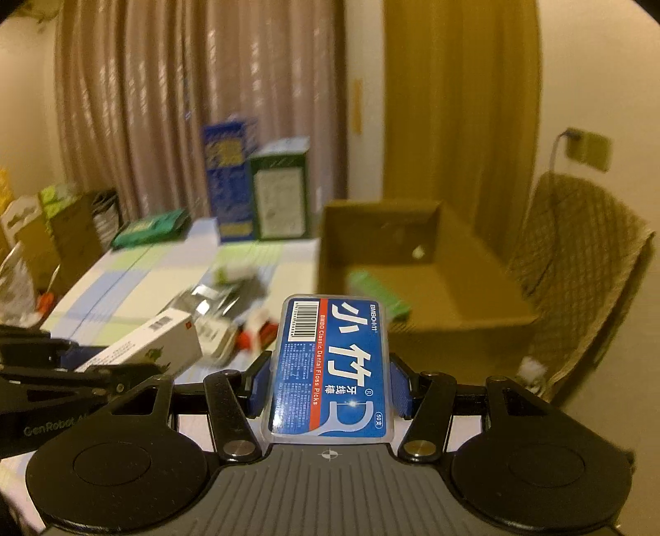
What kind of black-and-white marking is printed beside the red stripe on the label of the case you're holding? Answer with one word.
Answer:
Barcode
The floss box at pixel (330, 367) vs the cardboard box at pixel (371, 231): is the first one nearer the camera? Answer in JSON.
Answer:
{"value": true}
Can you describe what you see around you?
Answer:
I'm holding a clear plastic case with a blue label in my black gripper, in front of a table with a checked cloth. An open cardboard box, some upright packages and other small items are on the table. Behind it there are curtains, and a chair with a quilted-looking cover stands to the right.
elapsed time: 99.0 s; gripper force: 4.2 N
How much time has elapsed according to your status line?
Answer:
The elapsed time is 99.0 s.
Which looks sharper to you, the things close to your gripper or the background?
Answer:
The things close to my gripper look sharper, while the background is blurry.
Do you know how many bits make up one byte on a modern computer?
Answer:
Eight bits
